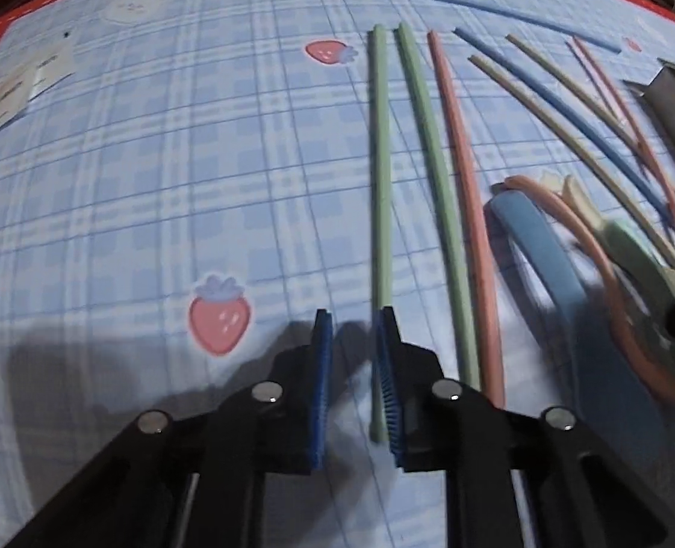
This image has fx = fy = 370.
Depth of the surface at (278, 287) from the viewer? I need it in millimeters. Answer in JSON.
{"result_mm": 143}
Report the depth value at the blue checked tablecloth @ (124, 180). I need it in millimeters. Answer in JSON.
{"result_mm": 153}
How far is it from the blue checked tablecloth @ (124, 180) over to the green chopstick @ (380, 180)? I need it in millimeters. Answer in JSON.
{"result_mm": 122}
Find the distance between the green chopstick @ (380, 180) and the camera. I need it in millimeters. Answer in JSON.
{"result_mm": 160}
